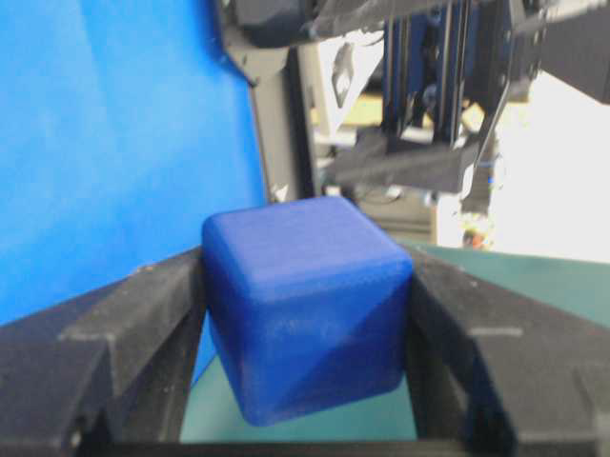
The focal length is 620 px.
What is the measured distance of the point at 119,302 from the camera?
0.109 metres

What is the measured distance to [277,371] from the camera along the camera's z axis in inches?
5.09

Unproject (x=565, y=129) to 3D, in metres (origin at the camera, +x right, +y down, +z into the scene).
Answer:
(1.219, -0.493, 2.856)

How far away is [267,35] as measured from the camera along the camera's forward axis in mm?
645

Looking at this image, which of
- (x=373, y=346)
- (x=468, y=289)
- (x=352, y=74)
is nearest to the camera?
(x=468, y=289)

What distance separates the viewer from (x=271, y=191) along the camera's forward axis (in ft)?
2.556

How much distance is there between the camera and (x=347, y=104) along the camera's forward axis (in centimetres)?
114.3

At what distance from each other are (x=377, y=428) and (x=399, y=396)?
1.91 inches

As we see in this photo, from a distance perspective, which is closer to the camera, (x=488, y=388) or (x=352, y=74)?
(x=488, y=388)

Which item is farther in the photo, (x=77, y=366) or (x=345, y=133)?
(x=345, y=133)

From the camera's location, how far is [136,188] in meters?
0.538

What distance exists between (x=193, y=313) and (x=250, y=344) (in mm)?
25

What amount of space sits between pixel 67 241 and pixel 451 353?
1.368 ft

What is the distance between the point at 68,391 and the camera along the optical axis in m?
0.080

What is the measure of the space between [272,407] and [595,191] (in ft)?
10.597

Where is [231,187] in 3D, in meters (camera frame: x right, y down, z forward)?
(-0.078, -0.055, 0.687)

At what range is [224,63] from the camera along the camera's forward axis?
25.39 inches

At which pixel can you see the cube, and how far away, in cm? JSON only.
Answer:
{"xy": [306, 306], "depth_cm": 12.4}
